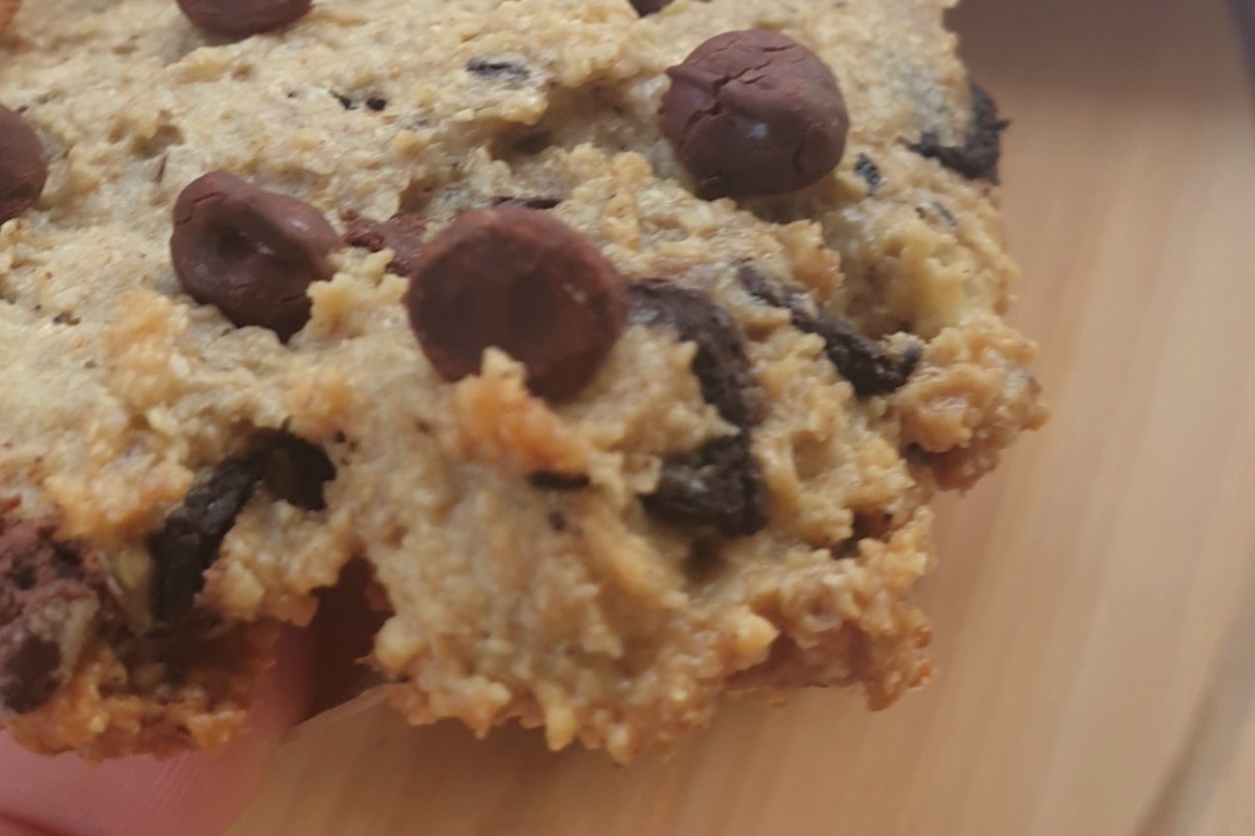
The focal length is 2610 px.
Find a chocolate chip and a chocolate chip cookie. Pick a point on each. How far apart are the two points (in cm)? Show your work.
Chocolate chip: at (516, 299), depth ≈ 12.5 cm
Chocolate chip cookie: at (404, 312), depth ≈ 13.3 cm
Difference across the image ≈ 0.5 cm
Depth difference = 13.3 − 12.5 = 0.8 cm
Straight-line distance = √(difference across the image² + depth difference²) = √(0.5² + 0.8²) = 0.9 cm
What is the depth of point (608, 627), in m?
0.127
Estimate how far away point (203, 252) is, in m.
0.139
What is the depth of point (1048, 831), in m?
0.199
